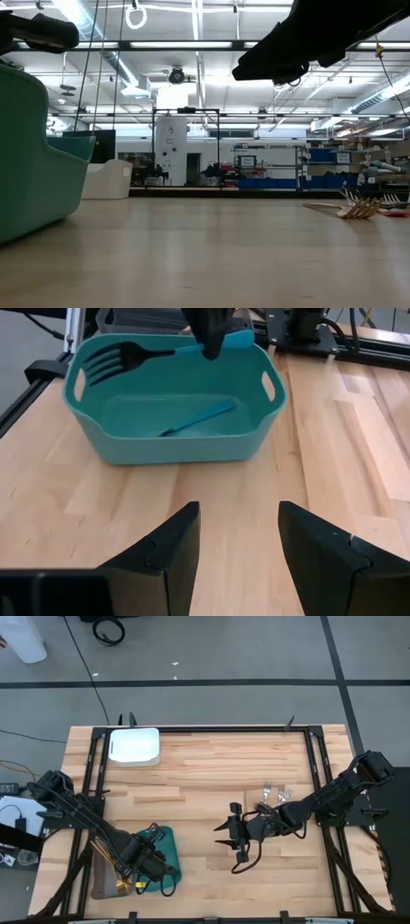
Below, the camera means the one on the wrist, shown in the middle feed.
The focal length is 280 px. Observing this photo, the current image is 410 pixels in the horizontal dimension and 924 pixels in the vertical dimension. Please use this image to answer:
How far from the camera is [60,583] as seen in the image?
0.114 feet

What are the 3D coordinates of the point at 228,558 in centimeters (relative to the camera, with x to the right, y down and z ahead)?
(2.0, 8.2, 23.5)

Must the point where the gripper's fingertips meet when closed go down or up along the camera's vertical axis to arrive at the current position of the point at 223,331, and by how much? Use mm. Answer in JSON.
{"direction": "up", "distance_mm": 152}

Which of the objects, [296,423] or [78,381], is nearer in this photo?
[78,381]

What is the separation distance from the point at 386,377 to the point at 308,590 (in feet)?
1.690

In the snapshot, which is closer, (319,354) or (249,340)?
(249,340)

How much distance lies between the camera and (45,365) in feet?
1.281

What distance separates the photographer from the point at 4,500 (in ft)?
0.840

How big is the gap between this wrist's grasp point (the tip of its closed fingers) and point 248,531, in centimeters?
15.3

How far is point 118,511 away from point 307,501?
18.7 centimetres

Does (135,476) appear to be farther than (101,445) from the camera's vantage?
Yes

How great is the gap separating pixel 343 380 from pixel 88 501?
0.423 meters

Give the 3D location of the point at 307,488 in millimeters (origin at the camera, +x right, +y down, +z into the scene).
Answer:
(110, 29, 292)

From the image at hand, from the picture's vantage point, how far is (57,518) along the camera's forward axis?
0.816ft

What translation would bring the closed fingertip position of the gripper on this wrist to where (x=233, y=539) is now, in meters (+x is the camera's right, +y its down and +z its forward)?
(0.010, 0.050, 0.138)

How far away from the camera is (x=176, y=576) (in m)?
0.066

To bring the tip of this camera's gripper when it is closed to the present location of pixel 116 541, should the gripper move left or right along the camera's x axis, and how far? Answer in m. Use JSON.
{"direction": "left", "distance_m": 0.091}

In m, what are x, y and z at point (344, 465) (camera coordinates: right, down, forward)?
(0.165, 0.005, 0.319)

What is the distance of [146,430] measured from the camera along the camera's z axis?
0.329 meters

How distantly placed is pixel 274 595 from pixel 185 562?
0.173 meters

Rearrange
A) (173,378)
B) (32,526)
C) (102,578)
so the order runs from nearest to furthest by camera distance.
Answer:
(102,578), (32,526), (173,378)

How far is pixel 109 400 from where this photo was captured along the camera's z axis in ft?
1.138

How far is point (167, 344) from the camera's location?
1.066ft

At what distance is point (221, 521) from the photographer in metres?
0.258

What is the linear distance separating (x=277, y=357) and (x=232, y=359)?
0.575 ft

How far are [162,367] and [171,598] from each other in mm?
321

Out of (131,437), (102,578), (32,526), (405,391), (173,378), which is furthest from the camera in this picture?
(405,391)
